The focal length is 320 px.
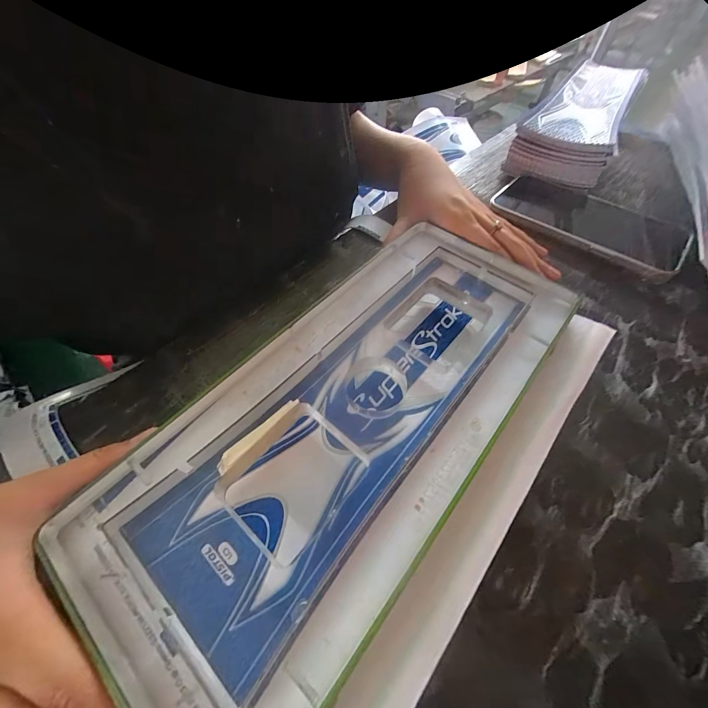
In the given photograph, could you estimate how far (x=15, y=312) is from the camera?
25.3 centimetres

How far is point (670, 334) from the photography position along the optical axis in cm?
23.6

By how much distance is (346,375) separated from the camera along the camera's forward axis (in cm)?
20.4

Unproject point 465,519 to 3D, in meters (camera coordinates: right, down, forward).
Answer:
(0.055, 0.081, 0.156)

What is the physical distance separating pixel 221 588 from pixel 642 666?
7.24 inches

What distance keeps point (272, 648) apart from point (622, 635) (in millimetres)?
153

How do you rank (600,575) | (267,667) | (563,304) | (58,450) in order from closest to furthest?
(267,667) → (600,575) → (58,450) → (563,304)

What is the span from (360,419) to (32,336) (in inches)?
10.98

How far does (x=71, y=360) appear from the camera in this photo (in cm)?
27.5

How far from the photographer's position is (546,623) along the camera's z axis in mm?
144

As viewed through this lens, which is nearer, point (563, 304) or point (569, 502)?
point (569, 502)

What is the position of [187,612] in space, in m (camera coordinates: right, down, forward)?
(-0.072, 0.113, 0.139)

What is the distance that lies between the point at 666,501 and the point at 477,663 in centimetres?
13.0

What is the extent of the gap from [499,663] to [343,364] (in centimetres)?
16.0

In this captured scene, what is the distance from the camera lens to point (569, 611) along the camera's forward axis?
14.7 centimetres

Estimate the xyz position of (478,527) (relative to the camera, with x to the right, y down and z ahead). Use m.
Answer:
(0.060, 0.083, 0.154)

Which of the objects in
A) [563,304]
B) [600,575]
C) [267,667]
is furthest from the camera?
[563,304]

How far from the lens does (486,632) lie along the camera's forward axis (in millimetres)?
143

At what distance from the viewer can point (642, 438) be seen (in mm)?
189

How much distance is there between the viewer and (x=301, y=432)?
188 mm

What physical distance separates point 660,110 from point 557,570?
0.552 m

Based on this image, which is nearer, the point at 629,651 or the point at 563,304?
the point at 629,651

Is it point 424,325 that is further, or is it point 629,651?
point 424,325
